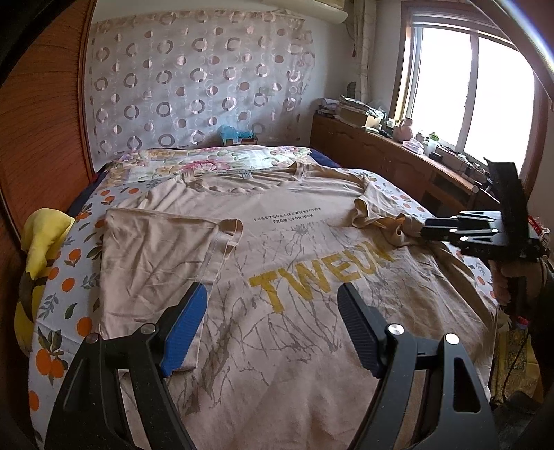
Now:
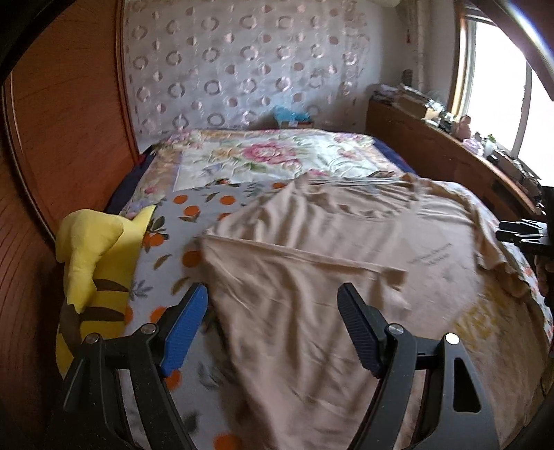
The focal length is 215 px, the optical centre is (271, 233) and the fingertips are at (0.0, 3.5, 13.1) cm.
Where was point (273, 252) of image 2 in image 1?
[144, 213]
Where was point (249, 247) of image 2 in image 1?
[131, 212]
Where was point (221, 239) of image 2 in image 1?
[117, 209]
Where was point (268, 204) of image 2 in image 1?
[153, 188]
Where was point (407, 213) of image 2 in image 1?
[275, 189]
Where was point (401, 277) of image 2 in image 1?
[234, 224]
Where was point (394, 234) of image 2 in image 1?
[251, 202]
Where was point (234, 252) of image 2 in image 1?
[122, 215]
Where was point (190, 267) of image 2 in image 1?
[98, 227]
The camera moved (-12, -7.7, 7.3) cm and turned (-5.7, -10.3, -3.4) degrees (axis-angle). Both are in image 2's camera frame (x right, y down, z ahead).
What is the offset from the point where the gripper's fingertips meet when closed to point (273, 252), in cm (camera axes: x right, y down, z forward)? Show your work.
Match in image 1: (144, 213)
Lens distortion: too large to triangulate
Depth by eye ≈ 19.5 cm
Right of the camera = (x - centre x) * depth / focal length = (273 - 271) * 19.5 / 215 = 0.2 cm
Down from the camera = (y - centre y) * depth / focal length = (252 - 233) * 19.5 / 215 = 1.7 cm
Offset = (right, down, depth) - fingertips = (0.2, 1.7, 19.5) - (0.0, 3.5, 13.1) = (0.2, -1.8, 6.4) cm
Is that point where the fingertips would close? no
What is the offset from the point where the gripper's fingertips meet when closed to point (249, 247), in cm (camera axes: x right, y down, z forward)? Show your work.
Match in image 1: (131, 212)
Lens distortion: too large to triangulate
Depth by eye ≈ 19.8 cm
Right of the camera = (x - centre x) * depth / focal length = (249 - 271) * 19.8 / 215 = -2.0 cm
Down from the camera = (y - centre y) * depth / focal length = (247 - 233) * 19.8 / 215 = 1.3 cm
Offset = (right, down, depth) - fingertips = (-2.0, 1.3, 19.8) - (0.0, 3.5, 13.1) = (-2.0, -2.2, 6.7) cm
Is that point where the fingertips would close? no
